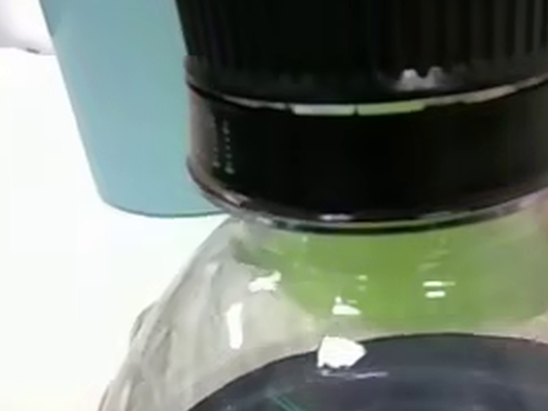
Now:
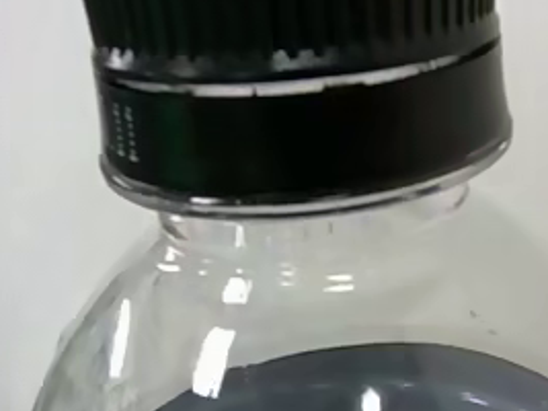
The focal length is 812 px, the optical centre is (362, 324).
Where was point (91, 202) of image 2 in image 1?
out of view
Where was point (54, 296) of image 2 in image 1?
out of view
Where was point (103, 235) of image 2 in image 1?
out of view
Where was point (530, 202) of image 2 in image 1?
out of view
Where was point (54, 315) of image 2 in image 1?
out of view
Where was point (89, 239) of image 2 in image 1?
out of view
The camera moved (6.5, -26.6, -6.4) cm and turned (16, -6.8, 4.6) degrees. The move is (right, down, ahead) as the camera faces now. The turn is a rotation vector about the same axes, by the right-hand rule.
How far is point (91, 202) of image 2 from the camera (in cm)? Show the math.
Match in image 1: out of view, so can't triangulate
Depth ≈ 63.6 cm
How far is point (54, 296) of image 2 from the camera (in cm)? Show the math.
Match in image 1: out of view, so can't triangulate
Depth ≈ 73.6 cm
